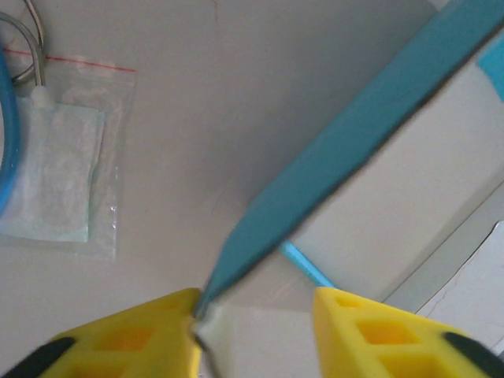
- gripper approach offset of the stethoscope: 4 in
- wrist-cam TCP alignment to the stethoscope: Left by 6 in; up by 0 in
